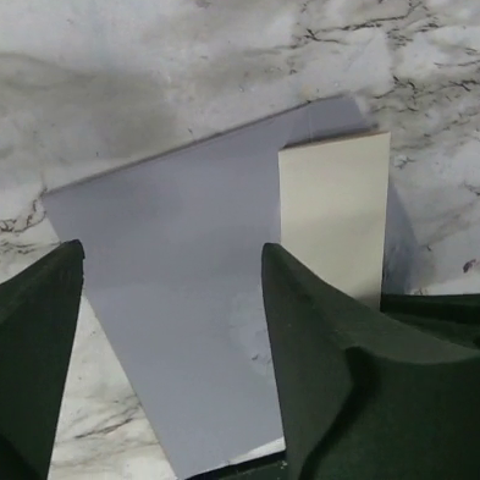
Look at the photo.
| the paper at (331,181) sideways correction | 6.6 centimetres right. |
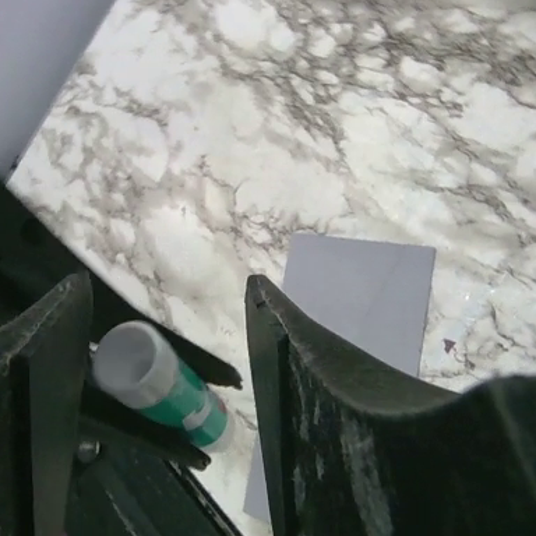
| the glue stick at (138,369) sideways correction | 0.7 centimetres left. |
